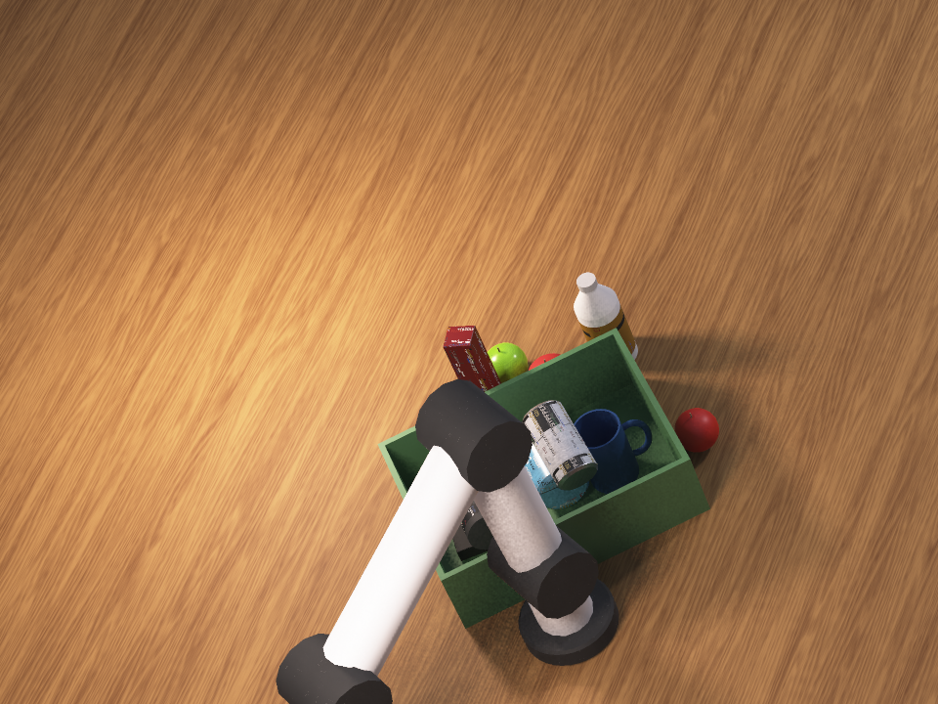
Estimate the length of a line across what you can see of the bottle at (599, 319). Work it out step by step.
Real size ~ 6.5 cm
Endpoints: (582, 327), (621, 311)
Size in pixels = sqrt((621 - 582)**2 + (327 - 311)**2) = 42 px
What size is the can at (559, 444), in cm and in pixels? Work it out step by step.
Real size ~ 13.3 cm
Endpoints: (536, 406), (583, 484)
Size in pixels = sqrt((583 - 536)**2 + (484 - 406)**2) = 91 px
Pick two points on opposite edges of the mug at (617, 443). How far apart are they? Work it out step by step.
Real size ~ 11.6 cm
Endpoints: (607, 409), (629, 483)
Size in pixels = sqrt((629 - 607)**2 + (483 - 409)**2) = 77 px
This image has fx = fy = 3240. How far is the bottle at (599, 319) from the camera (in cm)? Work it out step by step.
Distance = focal length * real size / size in pixels = 3240 * 6.5 / 42 = 501.4 cm
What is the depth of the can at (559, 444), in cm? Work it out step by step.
Distance = focal length * real size / size in pixels = 3240 * 13.3 / 91 = 473.5 cm
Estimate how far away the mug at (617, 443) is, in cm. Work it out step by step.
Distance = focal length * real size / size in pixels = 3240 * 11.6 / 77 = 488.1 cm
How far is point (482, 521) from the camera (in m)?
4.75
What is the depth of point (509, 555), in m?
4.51
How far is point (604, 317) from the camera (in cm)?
490.1
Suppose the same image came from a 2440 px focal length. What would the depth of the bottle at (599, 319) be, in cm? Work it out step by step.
Distance = focal length * real size / size in pixels = 2440 * 6.5 / 42 = 377.6 cm
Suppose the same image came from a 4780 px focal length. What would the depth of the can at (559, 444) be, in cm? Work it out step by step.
Distance = focal length * real size / size in pixels = 4780 * 13.3 / 91 = 698.6 cm
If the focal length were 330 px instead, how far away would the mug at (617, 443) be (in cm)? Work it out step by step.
Distance = focal length * real size / size in pixels = 330 * 11.6 / 77 = 49.7 cm
